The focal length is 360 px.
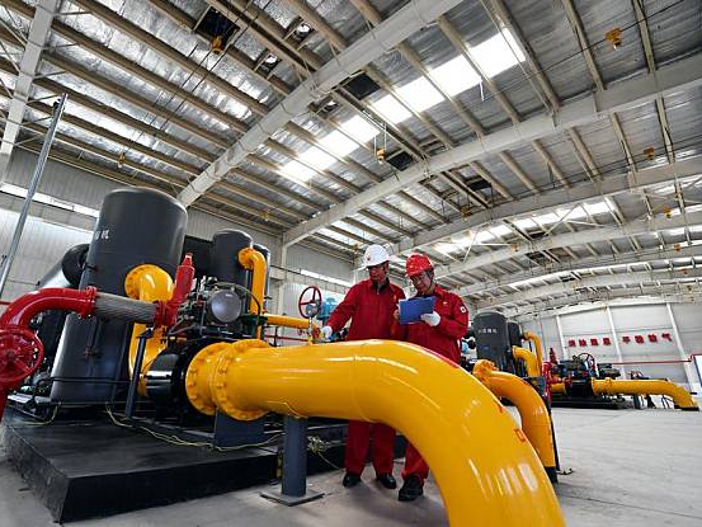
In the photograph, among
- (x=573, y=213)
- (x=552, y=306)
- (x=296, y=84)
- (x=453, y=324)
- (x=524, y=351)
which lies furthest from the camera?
(x=552, y=306)

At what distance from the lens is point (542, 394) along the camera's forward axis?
107 inches

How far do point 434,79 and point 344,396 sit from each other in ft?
20.3

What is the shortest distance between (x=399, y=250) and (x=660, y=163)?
683 cm

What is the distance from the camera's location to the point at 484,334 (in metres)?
8.40

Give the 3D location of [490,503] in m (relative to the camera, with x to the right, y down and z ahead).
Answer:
(0.30, 0.52, 0.80)

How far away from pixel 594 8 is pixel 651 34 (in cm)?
116

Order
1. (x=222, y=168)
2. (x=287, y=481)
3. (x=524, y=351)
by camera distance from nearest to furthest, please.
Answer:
(x=287, y=481)
(x=524, y=351)
(x=222, y=168)

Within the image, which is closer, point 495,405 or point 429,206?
point 495,405

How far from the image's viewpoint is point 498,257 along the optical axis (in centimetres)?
1283

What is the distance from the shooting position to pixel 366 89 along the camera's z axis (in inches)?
250

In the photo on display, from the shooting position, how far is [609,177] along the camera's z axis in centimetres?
879

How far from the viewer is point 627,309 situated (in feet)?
63.7

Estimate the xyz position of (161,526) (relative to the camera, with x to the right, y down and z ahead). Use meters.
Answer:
(-0.75, 1.04, 1.40)

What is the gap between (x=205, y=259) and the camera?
5506 mm

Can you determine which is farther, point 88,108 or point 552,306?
point 552,306

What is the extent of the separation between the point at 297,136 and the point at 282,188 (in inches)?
92.0

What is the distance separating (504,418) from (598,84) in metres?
7.27

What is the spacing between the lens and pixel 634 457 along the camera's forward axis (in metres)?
3.09

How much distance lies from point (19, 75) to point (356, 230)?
8.88 metres

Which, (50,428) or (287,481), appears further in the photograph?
(50,428)

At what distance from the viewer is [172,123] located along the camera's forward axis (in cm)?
728

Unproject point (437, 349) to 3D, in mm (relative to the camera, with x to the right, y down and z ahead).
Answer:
(531, 537, 2291)
